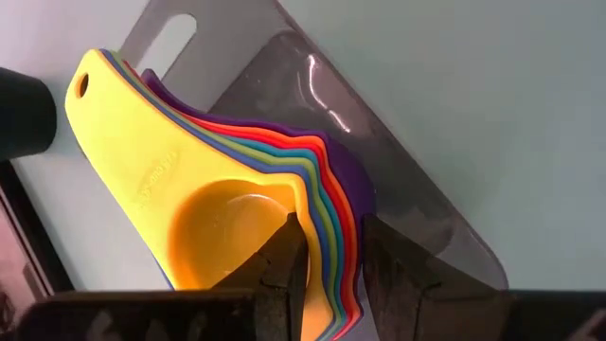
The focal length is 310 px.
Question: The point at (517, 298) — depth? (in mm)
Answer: 36 millimeters

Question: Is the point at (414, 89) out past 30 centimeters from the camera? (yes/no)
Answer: no

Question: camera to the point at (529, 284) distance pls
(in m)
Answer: 0.160 meters

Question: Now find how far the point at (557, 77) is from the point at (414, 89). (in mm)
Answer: 66 millimeters

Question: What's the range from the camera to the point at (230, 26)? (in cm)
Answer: 21.8 centimeters

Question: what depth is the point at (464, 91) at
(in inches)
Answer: 6.4 inches

